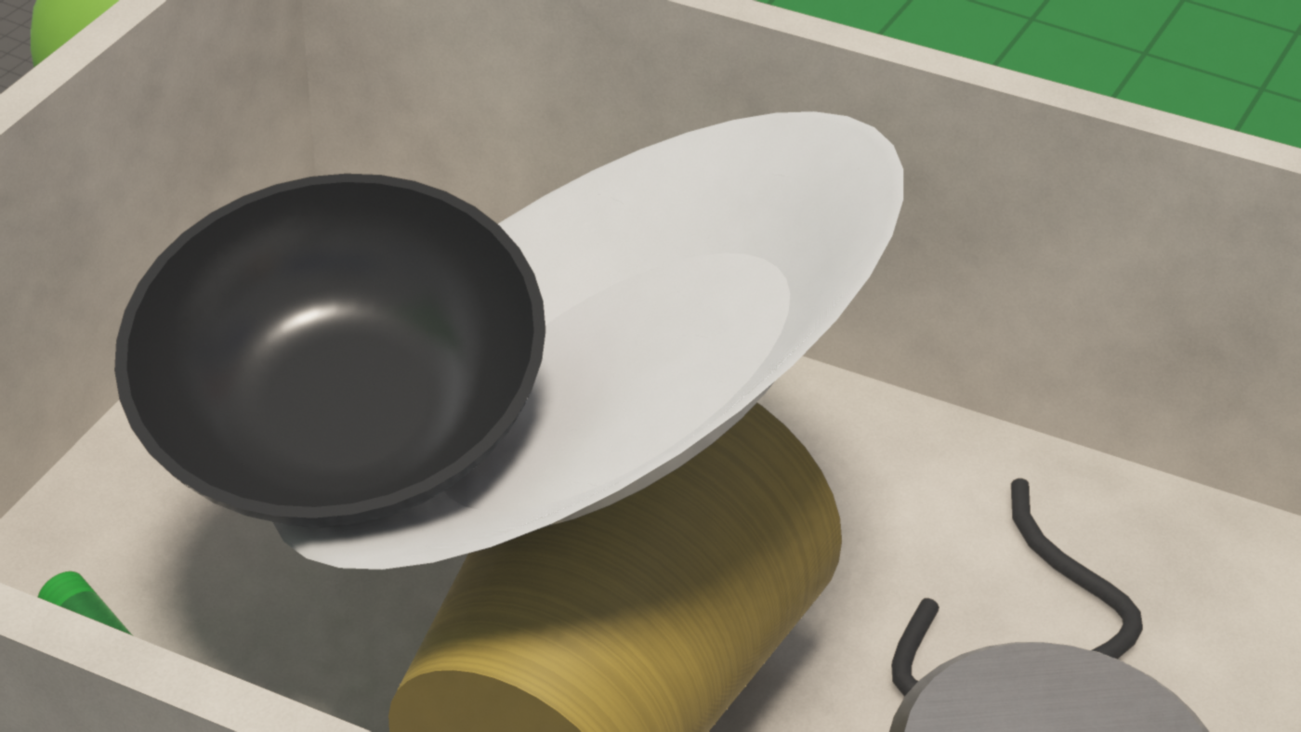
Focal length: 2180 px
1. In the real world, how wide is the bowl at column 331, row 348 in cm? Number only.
10.6
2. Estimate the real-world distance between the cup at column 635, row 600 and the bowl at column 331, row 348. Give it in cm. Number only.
11.6
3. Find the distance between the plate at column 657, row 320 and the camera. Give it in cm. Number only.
56.4
